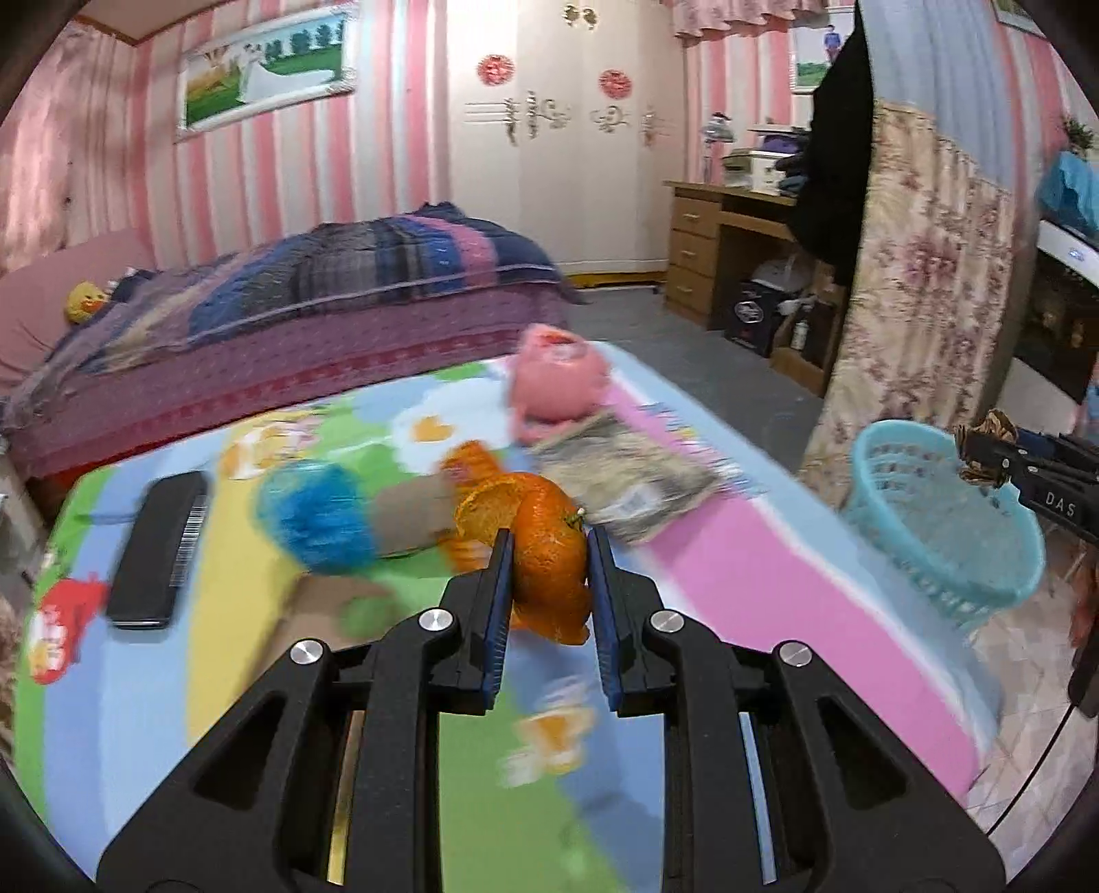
[request] When the wrist drifts left in the image from above the cardboard tube, is it going toward or away from the printed packet at (632, 481)?
[reply] Away from.
[request] The arm must reach the printed packet at (632, 481), starting from the cardboard tube; which direction across the image is that, left or right?
[reply] Right.
[request] Looking from the bottom of the picture upward, is the cardboard tube seen later than the pink plush?
[reply] No.
[request] If the photo is cropped starting at the lower edge, would the pink plush be removed before the cardboard tube?
[reply] No.
